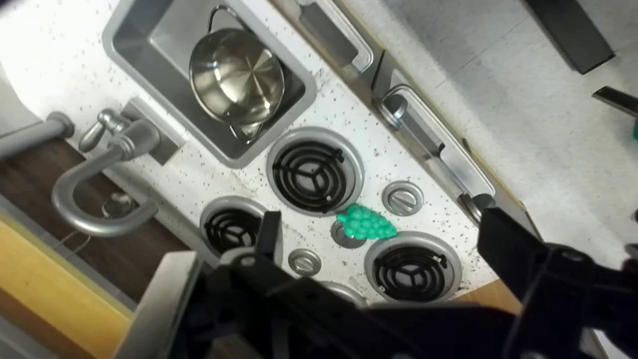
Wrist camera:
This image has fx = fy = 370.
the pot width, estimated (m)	0.127
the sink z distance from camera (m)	0.518
